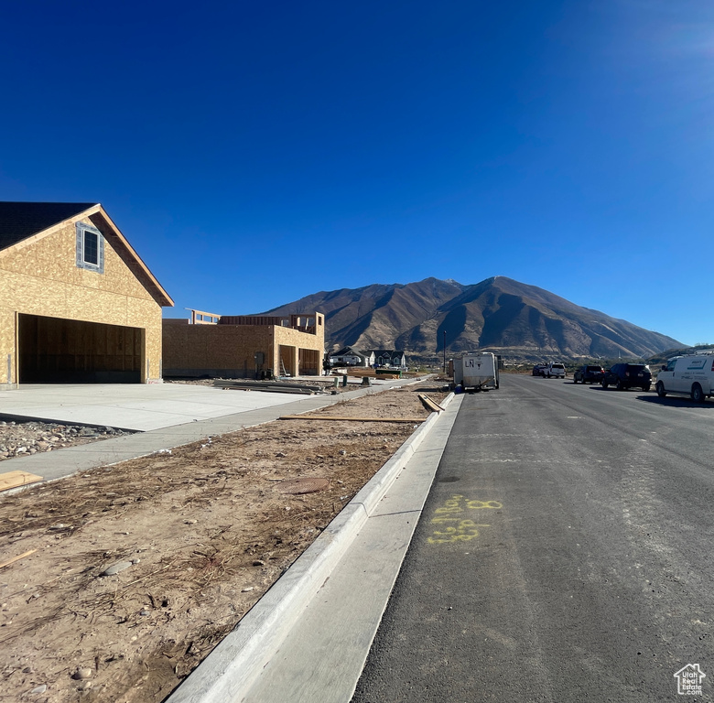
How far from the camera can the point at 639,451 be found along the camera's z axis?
8938 mm

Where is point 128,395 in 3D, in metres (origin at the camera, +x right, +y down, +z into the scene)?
(-8.99, 1.75, 18.78)

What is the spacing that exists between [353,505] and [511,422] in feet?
31.1

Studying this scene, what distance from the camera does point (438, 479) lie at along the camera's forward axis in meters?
7.16

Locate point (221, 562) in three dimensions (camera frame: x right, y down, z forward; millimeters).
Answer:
(-1141, 1771, 4004)

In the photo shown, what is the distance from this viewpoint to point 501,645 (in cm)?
291

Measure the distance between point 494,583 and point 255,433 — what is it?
8411mm

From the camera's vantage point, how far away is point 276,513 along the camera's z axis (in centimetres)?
536

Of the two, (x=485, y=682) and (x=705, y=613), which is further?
(x=705, y=613)

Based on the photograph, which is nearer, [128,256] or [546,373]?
[128,256]

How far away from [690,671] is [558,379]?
172 ft

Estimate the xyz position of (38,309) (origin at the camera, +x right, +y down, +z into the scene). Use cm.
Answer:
(-1347, -176, 2019)

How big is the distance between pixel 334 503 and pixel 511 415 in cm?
1131

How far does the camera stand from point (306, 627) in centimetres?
318

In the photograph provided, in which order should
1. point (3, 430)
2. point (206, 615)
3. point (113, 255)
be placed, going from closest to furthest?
point (206, 615)
point (3, 430)
point (113, 255)

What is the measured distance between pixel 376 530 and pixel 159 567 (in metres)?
2.15

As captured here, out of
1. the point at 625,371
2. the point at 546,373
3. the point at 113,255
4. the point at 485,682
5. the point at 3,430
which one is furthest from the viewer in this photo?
the point at 546,373

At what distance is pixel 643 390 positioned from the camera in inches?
1214

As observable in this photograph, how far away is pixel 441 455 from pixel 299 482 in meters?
3.36

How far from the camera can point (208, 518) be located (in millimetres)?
5109

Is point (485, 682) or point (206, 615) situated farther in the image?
point (206, 615)

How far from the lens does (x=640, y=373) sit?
2984cm

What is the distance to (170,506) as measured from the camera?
554cm
